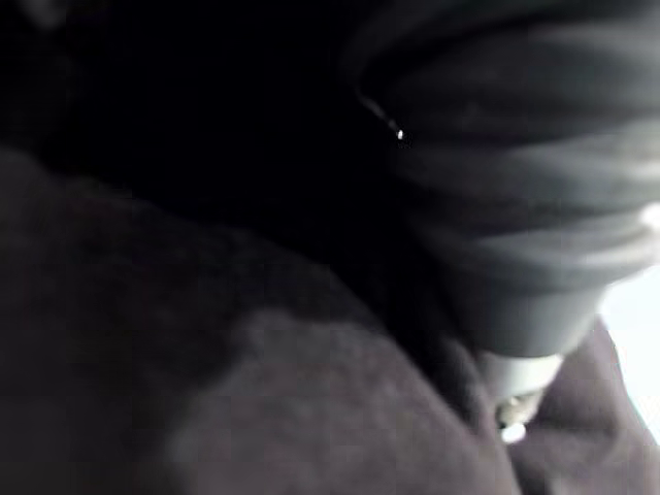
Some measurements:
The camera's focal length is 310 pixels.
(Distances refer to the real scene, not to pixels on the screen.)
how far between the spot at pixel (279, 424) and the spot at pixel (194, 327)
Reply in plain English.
Straight line: 0.03 metres.
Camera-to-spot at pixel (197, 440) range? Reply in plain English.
Approximately 0.05 metres.
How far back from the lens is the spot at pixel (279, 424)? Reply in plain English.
0.06 metres from the camera.
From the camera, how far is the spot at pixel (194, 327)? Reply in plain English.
Approximately 0.07 metres.
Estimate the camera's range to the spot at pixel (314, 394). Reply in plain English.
0.07 metres, roughly.
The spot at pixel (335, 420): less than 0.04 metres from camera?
no
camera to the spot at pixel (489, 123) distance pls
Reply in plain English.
It's about 0.06 metres away.
